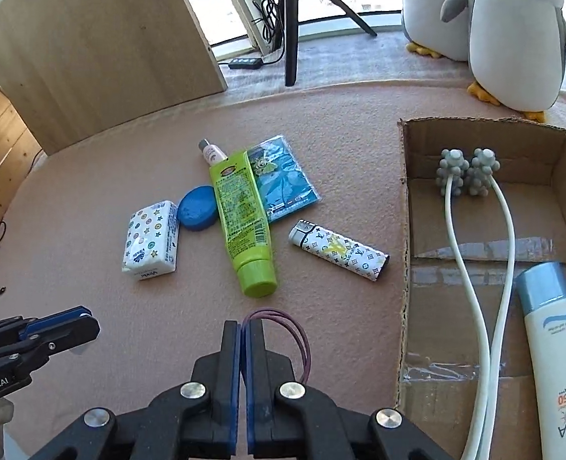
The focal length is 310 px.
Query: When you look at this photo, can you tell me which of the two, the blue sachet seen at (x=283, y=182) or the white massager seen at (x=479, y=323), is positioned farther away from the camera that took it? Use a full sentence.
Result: Between the white massager seen at (x=479, y=323) and the blue sachet seen at (x=283, y=182), the one that lies farther from the camera is the blue sachet.
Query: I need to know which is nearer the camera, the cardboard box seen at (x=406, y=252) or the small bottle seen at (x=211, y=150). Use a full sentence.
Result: For the cardboard box seen at (x=406, y=252) versus the small bottle seen at (x=211, y=150), closer to the camera is the cardboard box.
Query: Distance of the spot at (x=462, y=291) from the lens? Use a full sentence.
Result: In camera coordinates, the spot at (x=462, y=291) has a depth of 19.3 cm.
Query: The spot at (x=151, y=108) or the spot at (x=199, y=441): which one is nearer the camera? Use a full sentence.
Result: The nearer to the camera, of the spot at (x=151, y=108) and the spot at (x=199, y=441), is the spot at (x=199, y=441).
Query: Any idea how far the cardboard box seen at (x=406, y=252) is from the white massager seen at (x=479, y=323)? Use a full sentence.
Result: From the cardboard box seen at (x=406, y=252) to the white massager seen at (x=479, y=323) it is 6.6 cm.
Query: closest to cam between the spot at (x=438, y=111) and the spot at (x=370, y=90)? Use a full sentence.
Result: Between the spot at (x=438, y=111) and the spot at (x=370, y=90), the one that comes first in depth is the spot at (x=438, y=111).
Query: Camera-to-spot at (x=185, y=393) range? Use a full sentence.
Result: The distance from the camera to the spot at (x=185, y=393) comes out to 7.0 cm.
